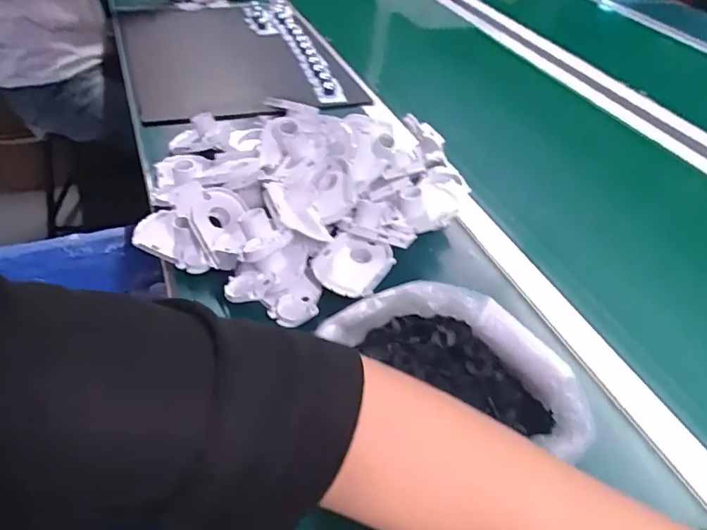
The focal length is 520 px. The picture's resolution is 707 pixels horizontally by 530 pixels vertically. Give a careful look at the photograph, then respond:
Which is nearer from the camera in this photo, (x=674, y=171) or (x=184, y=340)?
(x=184, y=340)

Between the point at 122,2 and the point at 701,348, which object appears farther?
the point at 701,348

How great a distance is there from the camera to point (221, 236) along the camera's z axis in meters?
0.522

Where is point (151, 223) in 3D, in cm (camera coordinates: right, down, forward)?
(-22.2, -4.5, 56.4)

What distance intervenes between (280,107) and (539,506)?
60.4 cm

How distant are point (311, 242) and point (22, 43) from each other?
93.1 cm

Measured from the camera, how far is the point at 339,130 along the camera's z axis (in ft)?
1.972

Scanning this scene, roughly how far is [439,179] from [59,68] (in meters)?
0.913

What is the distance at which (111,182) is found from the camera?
5.080 ft

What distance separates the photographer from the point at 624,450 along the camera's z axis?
0.450 m

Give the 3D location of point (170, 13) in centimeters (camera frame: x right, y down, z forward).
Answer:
(-37.3, -51.2, 105.3)

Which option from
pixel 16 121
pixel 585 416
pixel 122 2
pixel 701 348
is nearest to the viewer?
pixel 585 416

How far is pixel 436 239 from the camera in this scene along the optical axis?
1.916 feet

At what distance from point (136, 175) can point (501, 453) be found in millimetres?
1436

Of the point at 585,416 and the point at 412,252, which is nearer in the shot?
the point at 585,416

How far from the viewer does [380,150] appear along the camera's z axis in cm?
68.0

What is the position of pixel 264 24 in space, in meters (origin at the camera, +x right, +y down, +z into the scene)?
(-0.168, -0.454, 0.974)

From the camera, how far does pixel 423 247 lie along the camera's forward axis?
56.9cm

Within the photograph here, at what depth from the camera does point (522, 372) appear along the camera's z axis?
0.400 m

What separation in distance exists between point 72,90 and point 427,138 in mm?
811

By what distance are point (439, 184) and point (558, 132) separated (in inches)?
41.20

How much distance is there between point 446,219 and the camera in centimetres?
58.0

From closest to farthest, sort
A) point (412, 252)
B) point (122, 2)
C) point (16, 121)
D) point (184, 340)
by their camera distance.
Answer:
1. point (184, 340)
2. point (412, 252)
3. point (122, 2)
4. point (16, 121)
